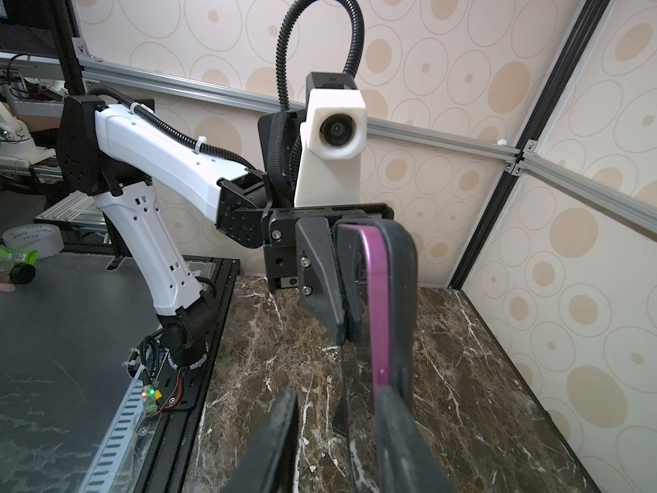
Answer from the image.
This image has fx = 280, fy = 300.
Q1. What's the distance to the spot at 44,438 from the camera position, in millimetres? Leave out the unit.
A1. 424

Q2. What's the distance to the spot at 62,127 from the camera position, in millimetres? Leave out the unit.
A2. 333

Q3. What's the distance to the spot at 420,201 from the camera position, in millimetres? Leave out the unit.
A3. 793

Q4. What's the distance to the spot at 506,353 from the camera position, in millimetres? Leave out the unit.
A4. 729

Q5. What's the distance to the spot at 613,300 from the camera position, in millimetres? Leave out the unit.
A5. 519

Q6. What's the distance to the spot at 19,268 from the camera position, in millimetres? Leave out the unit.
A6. 619

